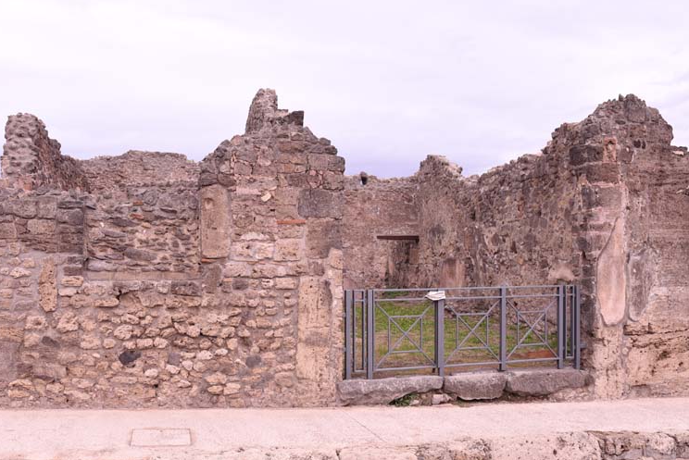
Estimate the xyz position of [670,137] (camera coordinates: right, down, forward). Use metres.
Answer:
(6.29, -1.78, 12.43)

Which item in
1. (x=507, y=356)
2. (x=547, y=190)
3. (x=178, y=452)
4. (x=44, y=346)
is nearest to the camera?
(x=178, y=452)

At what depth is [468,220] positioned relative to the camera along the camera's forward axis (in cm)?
1308

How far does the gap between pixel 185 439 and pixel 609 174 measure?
572 cm

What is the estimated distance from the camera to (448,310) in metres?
12.7

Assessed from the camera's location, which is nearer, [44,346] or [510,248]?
[44,346]

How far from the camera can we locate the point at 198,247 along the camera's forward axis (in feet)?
20.4

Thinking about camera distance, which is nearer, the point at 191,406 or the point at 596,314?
the point at 191,406

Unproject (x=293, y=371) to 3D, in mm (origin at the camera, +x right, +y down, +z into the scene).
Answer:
(-522, 1433, 6257)

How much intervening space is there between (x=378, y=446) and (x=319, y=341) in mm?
1851

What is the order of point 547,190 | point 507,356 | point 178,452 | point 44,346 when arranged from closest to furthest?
point 178,452, point 44,346, point 507,356, point 547,190

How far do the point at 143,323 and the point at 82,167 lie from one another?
35.5ft

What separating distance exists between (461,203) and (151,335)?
8948mm

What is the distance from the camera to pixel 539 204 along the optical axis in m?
9.53

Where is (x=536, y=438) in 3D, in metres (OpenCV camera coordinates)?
(1.51, 1.64, 4.93)

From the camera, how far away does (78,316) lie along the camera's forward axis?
5892mm

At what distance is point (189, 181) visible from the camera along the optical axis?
6941 millimetres

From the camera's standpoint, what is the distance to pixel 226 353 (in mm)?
6115

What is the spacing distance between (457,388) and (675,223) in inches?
353

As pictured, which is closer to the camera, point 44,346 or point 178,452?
point 178,452

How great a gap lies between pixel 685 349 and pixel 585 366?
131 centimetres

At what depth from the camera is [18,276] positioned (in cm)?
584

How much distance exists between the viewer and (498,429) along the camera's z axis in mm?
5616
